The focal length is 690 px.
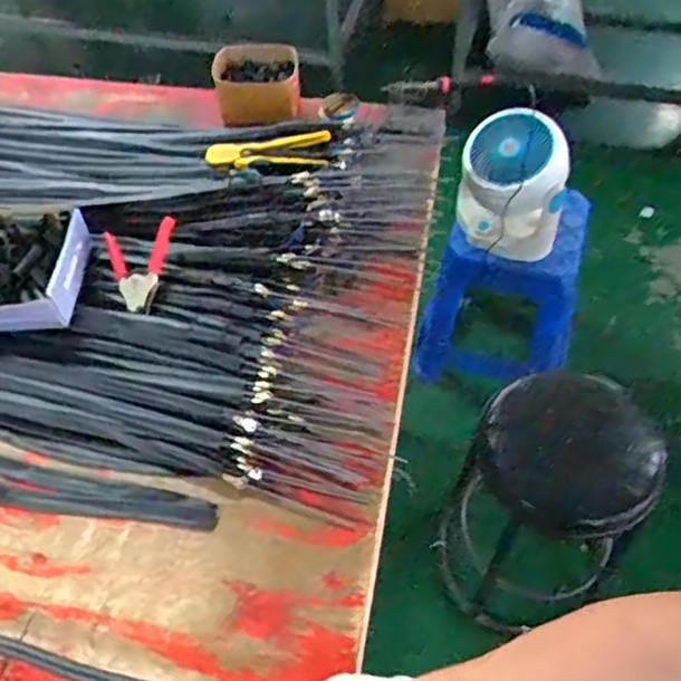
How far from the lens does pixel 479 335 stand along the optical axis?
1.573 meters

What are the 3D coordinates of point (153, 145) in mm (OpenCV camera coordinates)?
(-326, -340, 1201)

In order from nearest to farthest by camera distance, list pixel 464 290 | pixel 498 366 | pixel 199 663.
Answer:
1. pixel 199 663
2. pixel 464 290
3. pixel 498 366

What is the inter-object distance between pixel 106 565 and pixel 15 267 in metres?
0.462

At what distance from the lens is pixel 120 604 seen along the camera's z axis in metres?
0.796

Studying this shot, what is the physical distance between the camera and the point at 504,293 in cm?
147.2

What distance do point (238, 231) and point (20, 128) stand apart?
1.934 ft

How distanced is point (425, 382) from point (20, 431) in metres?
0.985

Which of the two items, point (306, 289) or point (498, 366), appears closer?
point (306, 289)

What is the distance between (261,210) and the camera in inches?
41.21

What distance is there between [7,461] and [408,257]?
0.634 m

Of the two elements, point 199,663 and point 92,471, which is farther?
point 92,471

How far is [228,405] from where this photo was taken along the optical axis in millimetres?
888

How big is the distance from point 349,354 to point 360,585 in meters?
0.313

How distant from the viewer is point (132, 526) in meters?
0.841

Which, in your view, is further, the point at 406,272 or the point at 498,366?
the point at 498,366

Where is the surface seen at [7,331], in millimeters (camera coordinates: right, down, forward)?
(-464, -13, 959)

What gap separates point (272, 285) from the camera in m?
1.017

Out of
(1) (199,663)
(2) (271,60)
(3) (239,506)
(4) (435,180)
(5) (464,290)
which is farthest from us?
(5) (464,290)

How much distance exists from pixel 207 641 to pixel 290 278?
19.83 inches

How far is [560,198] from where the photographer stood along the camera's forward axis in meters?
1.263

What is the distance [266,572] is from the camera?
2.620 feet

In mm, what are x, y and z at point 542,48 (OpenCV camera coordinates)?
(598, -867, 2044)
